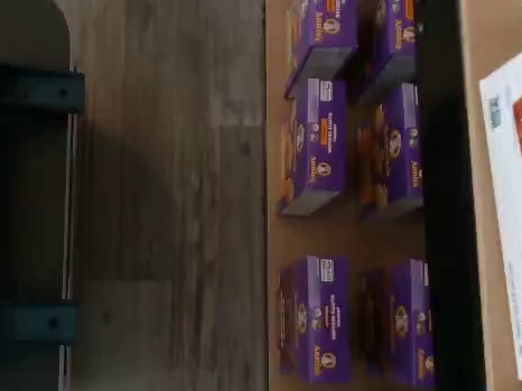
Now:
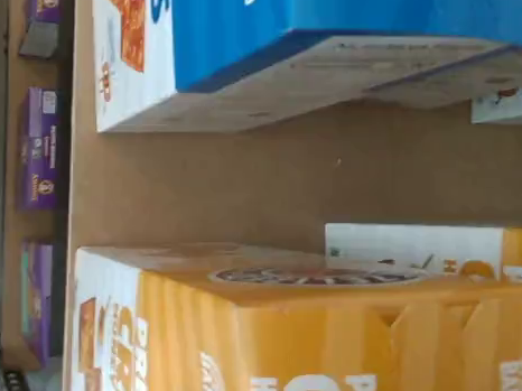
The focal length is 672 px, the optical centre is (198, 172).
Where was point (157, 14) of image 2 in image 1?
out of view
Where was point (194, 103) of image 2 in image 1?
out of view
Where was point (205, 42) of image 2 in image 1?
out of view
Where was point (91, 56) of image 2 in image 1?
[505, 296]
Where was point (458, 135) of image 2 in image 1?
out of view
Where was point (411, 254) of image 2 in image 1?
out of view
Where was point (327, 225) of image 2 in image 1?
out of view
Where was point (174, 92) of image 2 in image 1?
out of view
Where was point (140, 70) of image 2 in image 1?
out of view
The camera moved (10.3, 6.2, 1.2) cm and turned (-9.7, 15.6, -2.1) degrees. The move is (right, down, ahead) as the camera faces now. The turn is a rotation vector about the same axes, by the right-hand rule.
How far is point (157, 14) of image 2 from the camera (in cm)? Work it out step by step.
Match in image 1: out of view, so can't triangulate
Depth ≈ 22.1 cm
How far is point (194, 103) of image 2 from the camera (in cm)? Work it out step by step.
Match in image 1: out of view, so can't triangulate
Depth ≈ 23.3 cm
